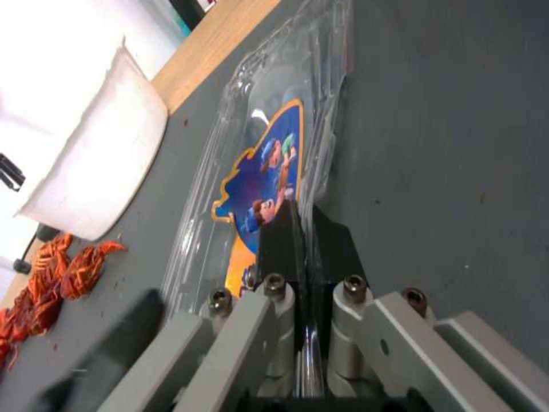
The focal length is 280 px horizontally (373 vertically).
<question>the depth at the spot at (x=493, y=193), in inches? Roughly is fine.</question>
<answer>about 4 in</answer>
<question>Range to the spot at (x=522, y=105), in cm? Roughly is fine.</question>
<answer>about 11 cm</answer>
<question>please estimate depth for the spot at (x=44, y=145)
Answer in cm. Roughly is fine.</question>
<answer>about 73 cm</answer>
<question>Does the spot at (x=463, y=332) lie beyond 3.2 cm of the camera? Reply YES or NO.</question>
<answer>YES</answer>
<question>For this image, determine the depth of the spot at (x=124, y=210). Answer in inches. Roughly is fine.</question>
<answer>about 14 in</answer>
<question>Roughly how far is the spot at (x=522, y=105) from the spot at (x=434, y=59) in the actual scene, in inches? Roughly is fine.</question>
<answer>about 2 in</answer>
